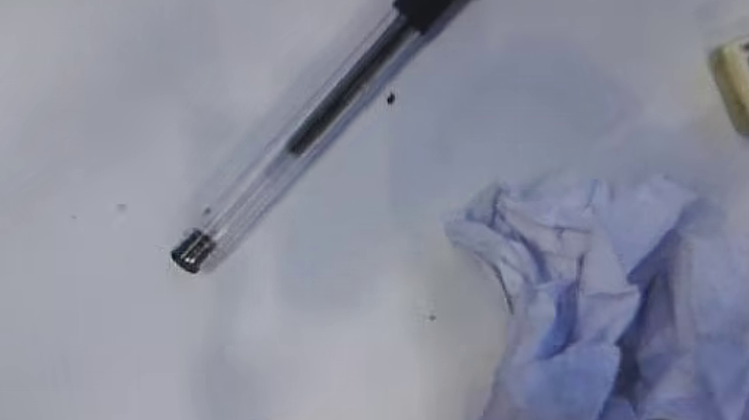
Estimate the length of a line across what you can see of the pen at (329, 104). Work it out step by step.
Actual span ≈ 1.7 cm
Edges: (303, 78), (350, 124)
Apparent span = sqrt((350 - 303)^2 + (124 - 78)^2) = 66 px
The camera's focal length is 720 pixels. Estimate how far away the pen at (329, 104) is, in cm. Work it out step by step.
Distance from the camera = focal length * actual span / apparent span = 720 * 1.7 / 66 = 18.5 cm
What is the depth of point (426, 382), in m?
0.20
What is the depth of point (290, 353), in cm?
19.4
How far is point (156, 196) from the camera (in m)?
0.19
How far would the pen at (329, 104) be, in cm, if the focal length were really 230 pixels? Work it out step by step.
Distance from the camera = focal length * actual span / apparent span = 230 * 1.7 / 66 = 5.9 cm
